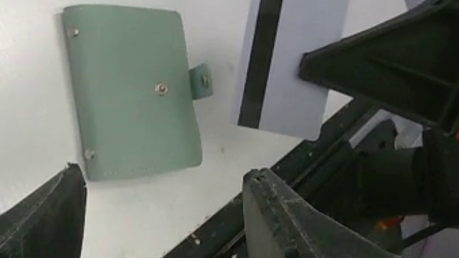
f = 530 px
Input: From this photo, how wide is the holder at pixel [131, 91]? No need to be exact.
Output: 9 cm
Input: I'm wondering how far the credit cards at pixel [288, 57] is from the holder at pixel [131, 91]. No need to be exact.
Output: 9 cm
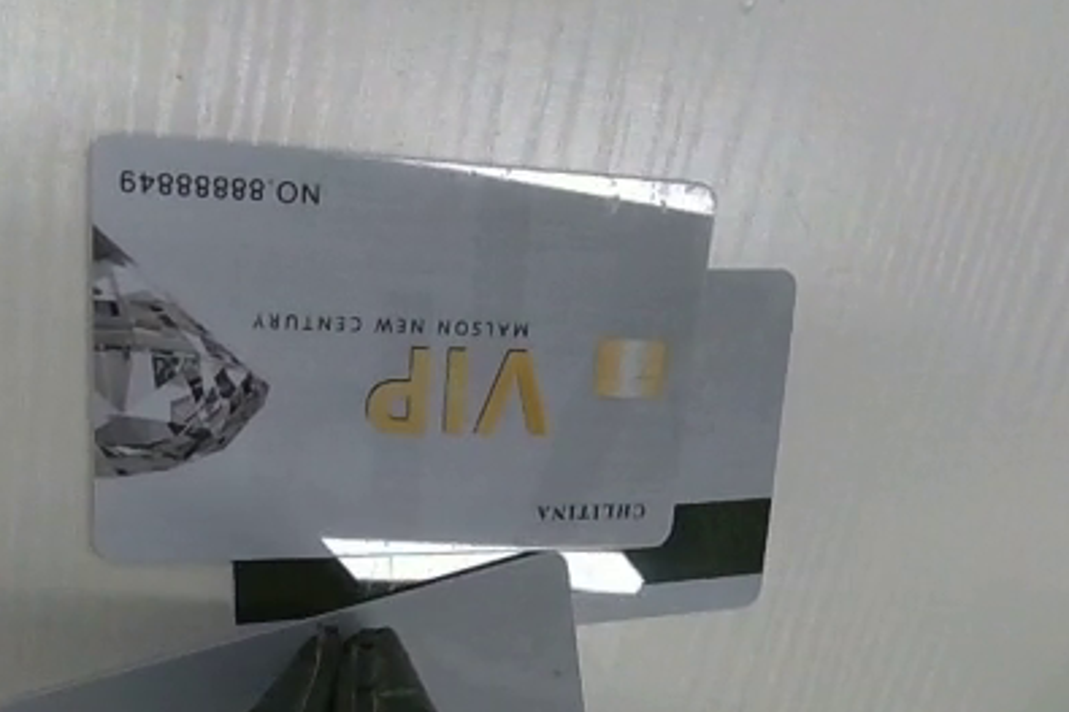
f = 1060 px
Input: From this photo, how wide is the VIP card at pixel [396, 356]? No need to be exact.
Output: 5 cm
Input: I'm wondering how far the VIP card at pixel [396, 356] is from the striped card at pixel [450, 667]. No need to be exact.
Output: 5 cm
